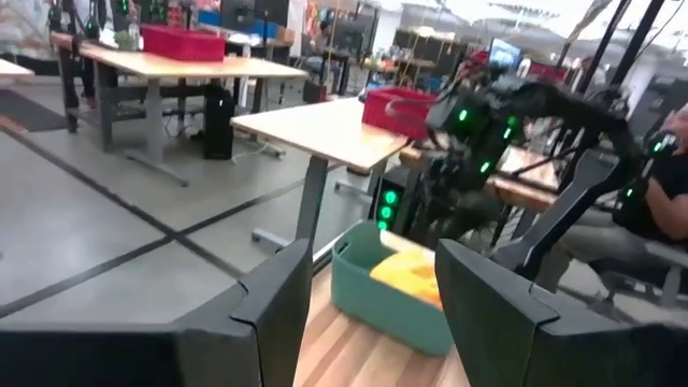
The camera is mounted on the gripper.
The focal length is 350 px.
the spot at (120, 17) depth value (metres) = 2.84
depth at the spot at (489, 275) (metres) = 0.08
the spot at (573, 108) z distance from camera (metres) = 0.52
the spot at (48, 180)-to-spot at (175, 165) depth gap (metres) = 0.63
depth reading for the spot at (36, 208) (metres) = 2.12
